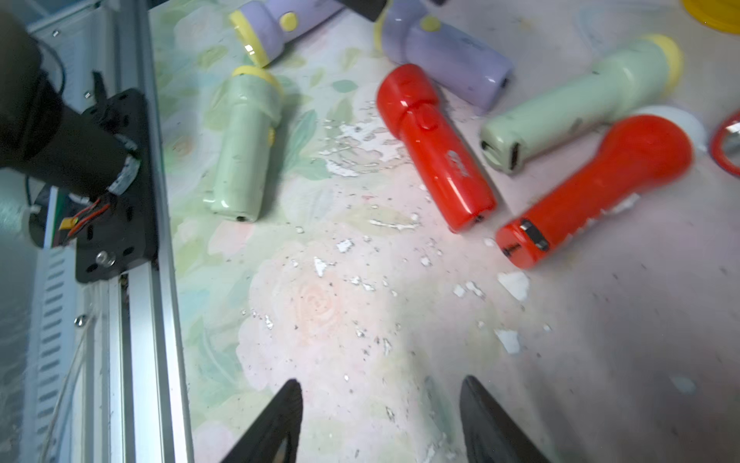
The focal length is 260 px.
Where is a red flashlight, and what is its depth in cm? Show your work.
Position in the image: (417, 124)
Edges: (390, 73), (477, 221)
Size in pixels = √((477 − 390)² + (221 − 73)²) = 172 px
True size ≈ 11.8 cm
Distance = focal length × true size ÷ size in pixels = 260 × 11.8 ÷ 172 = 17.8 cm
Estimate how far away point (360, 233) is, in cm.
20.8
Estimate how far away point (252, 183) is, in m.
0.208
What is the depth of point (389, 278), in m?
0.194
